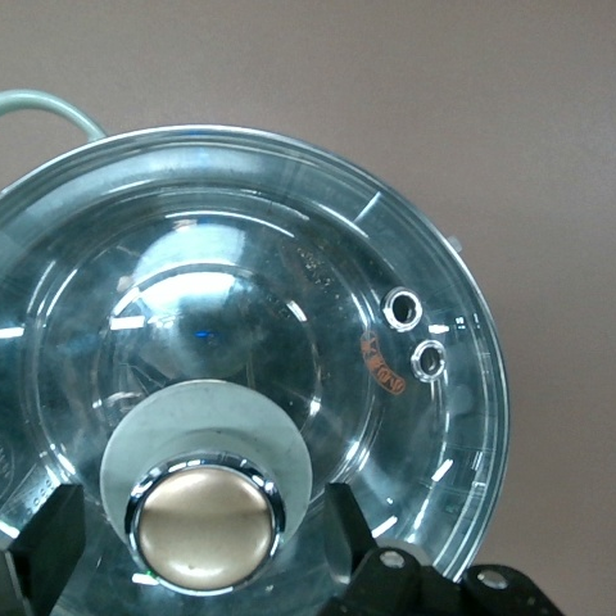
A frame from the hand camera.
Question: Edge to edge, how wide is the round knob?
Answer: 38 mm

